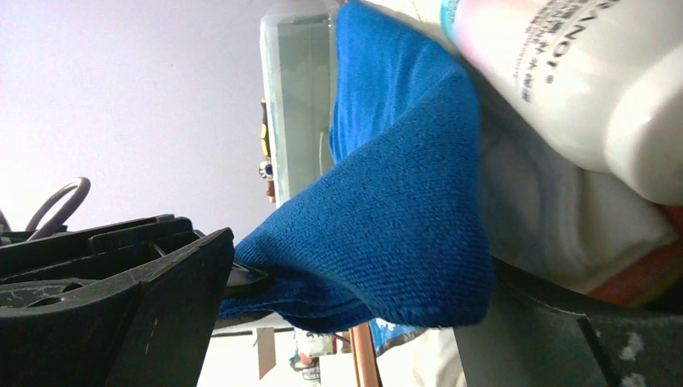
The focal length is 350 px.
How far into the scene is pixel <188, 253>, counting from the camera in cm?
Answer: 10.9 cm
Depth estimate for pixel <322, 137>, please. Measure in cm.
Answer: 54.2 cm
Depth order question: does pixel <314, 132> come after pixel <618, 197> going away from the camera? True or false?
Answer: true
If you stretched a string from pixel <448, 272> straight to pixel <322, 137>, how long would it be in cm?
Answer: 47.3 cm
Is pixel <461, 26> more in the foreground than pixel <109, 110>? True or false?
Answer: true
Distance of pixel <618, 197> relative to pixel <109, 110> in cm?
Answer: 82.1 cm
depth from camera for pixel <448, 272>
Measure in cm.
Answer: 8.5 cm
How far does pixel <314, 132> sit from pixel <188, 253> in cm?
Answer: 45.2 cm
